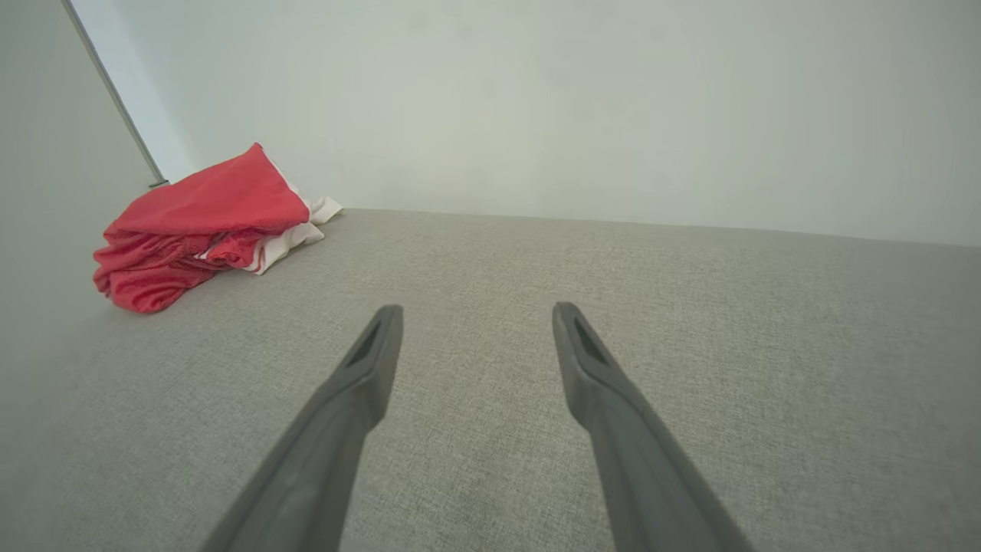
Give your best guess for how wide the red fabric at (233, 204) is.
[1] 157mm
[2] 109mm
2
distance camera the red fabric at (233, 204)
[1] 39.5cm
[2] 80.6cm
1
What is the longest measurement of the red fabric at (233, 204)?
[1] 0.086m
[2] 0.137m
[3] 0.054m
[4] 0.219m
4
